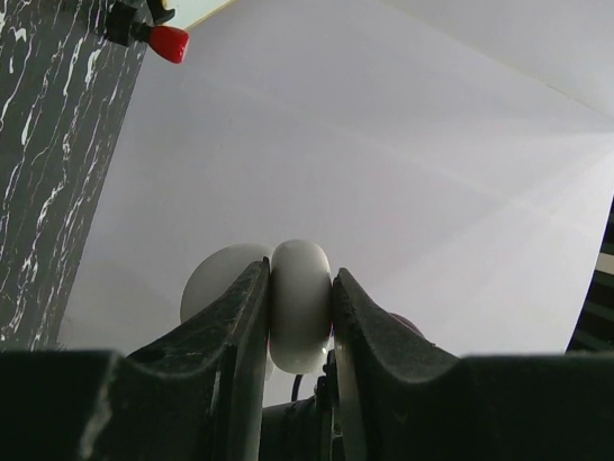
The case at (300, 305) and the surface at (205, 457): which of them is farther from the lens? case at (300, 305)
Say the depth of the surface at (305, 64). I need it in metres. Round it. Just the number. 0.74
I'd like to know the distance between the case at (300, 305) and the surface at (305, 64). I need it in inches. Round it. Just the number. 27
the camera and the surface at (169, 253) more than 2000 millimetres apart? No.
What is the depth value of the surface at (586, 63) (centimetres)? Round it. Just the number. 73
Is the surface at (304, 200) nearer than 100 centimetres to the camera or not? Yes.
